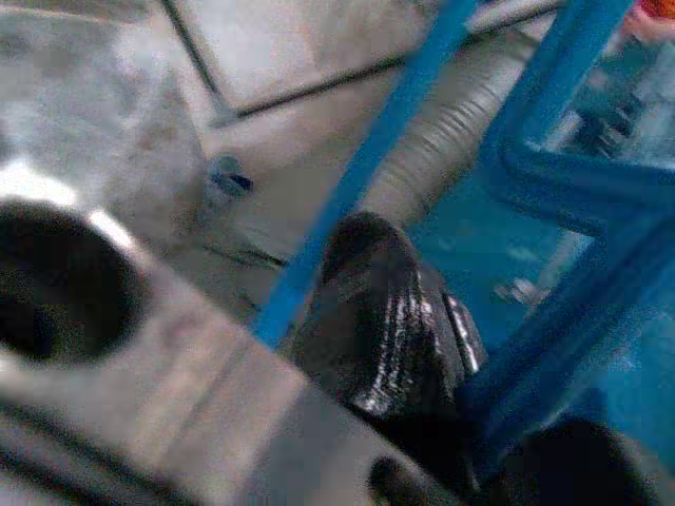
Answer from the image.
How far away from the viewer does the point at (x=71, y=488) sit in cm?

4.8 cm

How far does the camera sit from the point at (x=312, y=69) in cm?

82.4 cm

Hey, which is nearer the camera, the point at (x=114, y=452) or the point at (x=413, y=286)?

the point at (x=114, y=452)

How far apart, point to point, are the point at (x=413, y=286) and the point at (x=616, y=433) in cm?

3.2 cm

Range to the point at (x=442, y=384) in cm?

6.0 cm

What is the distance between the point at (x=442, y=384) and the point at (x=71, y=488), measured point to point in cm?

4.7 cm

